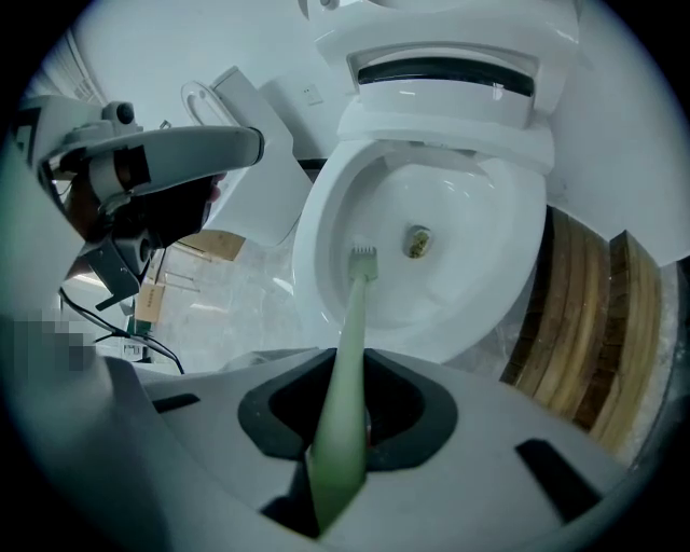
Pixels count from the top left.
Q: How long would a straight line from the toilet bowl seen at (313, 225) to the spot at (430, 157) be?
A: 12.3 inches
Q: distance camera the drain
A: 18.6 inches
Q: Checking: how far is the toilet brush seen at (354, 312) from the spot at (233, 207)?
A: 28.1 inches
